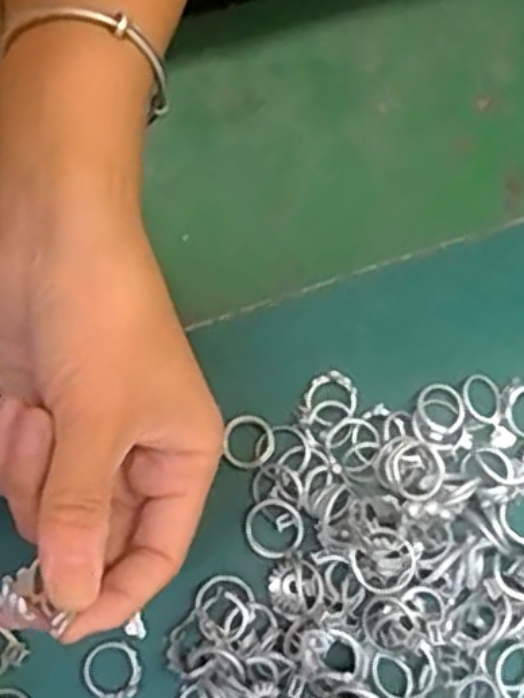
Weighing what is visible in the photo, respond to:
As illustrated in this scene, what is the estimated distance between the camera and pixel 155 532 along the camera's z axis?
0.263 meters

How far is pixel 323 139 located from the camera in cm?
119.3

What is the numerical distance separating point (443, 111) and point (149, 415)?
1.042 m

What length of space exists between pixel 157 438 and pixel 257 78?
3.301 ft

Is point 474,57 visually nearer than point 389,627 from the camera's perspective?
No

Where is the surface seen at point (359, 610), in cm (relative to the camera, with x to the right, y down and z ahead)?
(3.5, 9.5, 32.1)

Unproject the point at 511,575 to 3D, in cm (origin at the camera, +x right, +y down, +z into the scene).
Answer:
(9.0, 8.2, 32.2)

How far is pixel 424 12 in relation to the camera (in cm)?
118.4

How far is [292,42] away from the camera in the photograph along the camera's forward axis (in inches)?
46.61

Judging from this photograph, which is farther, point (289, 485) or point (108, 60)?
point (289, 485)

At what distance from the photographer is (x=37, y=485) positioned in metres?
0.243

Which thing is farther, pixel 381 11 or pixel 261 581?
pixel 381 11

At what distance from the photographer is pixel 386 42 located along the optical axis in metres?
1.189

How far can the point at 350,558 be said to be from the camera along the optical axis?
31.7cm

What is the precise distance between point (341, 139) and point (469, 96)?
0.588 ft

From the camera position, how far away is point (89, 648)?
1.037 ft

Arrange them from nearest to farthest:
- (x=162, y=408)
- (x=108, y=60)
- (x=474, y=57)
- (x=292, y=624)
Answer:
(x=162, y=408)
(x=108, y=60)
(x=292, y=624)
(x=474, y=57)

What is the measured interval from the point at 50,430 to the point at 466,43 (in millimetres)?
1089

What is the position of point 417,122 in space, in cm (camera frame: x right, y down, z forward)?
(21.0, -30.6, 119.7)

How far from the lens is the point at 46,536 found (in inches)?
9.18

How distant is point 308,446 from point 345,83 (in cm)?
95.0

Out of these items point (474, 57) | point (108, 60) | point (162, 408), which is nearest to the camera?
point (162, 408)

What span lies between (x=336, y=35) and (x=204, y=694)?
1.040 meters
